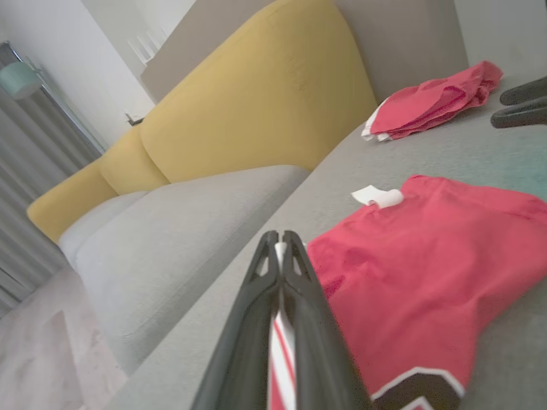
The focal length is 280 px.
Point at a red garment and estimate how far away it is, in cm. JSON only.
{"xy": [427, 262], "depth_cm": 17.3}
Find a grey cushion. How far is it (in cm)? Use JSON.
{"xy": [156, 255], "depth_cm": 58.1}
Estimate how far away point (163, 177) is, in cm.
151.0
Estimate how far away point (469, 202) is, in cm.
21.2
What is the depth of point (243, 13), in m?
0.901
